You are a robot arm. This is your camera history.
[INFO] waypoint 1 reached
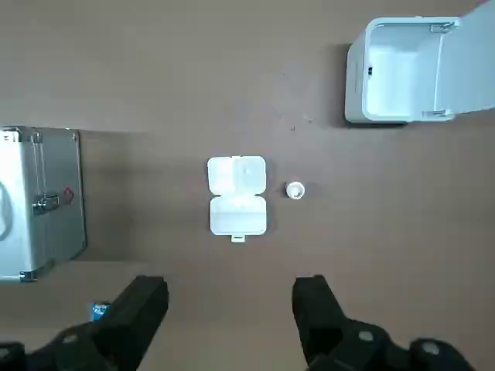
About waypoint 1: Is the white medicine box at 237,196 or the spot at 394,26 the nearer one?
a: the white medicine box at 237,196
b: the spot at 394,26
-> b: the spot at 394,26
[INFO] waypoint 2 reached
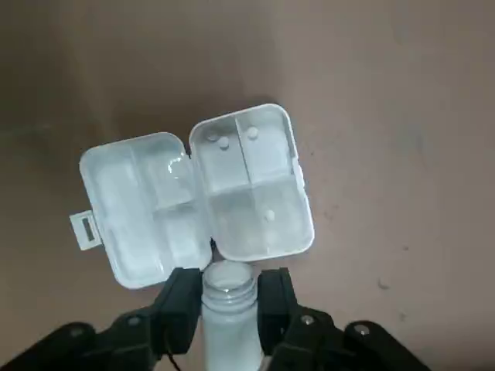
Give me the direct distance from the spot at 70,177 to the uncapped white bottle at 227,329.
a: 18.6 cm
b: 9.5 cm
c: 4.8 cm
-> a: 18.6 cm
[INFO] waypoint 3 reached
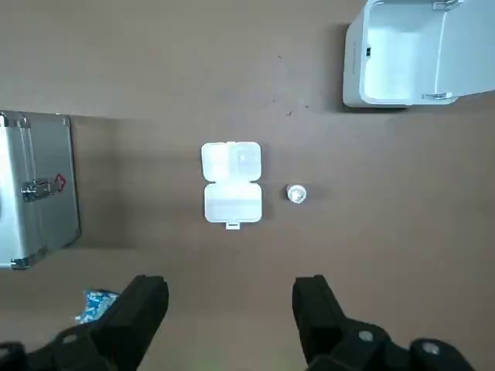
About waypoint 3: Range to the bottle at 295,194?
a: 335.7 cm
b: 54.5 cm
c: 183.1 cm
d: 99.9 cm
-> b: 54.5 cm
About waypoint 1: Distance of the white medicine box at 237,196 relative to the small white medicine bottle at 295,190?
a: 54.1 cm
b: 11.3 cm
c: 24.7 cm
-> b: 11.3 cm
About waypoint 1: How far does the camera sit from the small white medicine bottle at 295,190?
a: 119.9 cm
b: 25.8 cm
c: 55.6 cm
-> c: 55.6 cm
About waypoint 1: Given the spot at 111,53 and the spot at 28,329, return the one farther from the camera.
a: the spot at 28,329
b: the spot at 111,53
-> a: the spot at 28,329
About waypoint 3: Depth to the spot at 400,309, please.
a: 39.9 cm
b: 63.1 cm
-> b: 63.1 cm
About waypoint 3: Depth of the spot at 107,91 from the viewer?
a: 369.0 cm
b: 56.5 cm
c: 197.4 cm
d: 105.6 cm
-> b: 56.5 cm
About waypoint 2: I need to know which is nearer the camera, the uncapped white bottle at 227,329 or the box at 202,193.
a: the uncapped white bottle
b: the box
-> a: the uncapped white bottle
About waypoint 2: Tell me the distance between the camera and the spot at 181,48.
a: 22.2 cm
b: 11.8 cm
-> a: 22.2 cm
